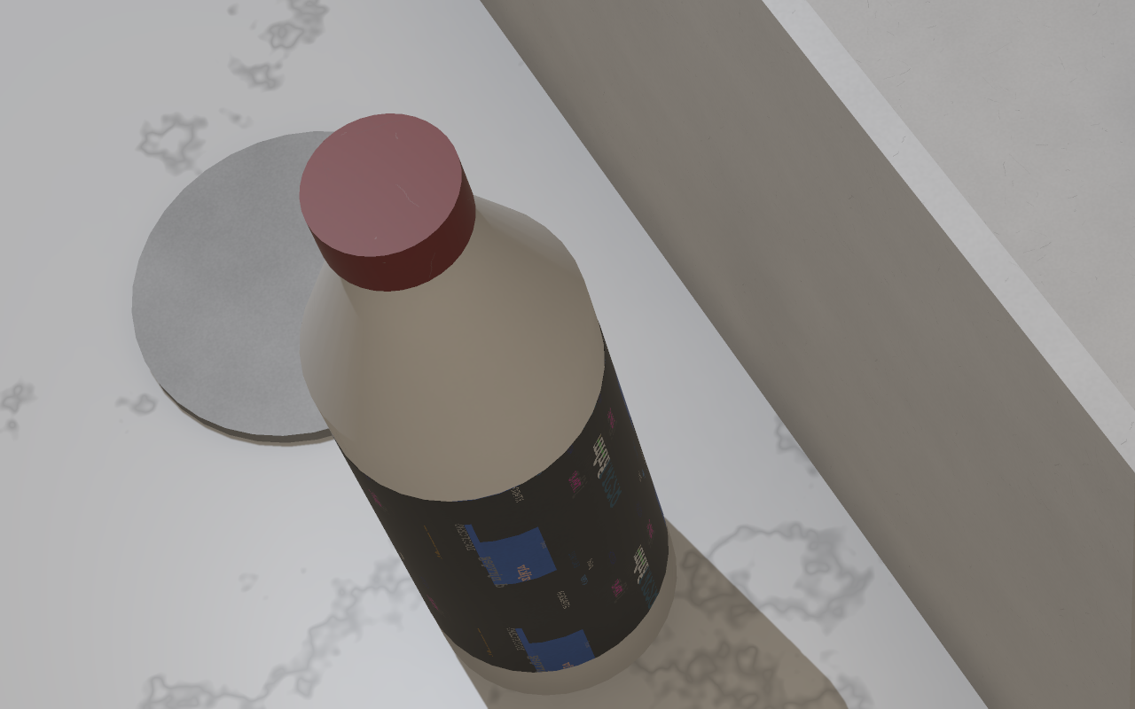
> What distance is there between the bottle @ (x=481, y=412) and pixel (x=618, y=335)?
0.16 metres
> Judging from the image, how far is pixel (x=789, y=146) from pixel (x=765, y=391)?
0.17 metres
> What's the camera depth reading for the bottle @ (x=481, y=412)?
0.54 metres
> I need to know which of pixel (x=578, y=619) and pixel (x=789, y=146) is farther from the camera.
Pixel (x=578, y=619)
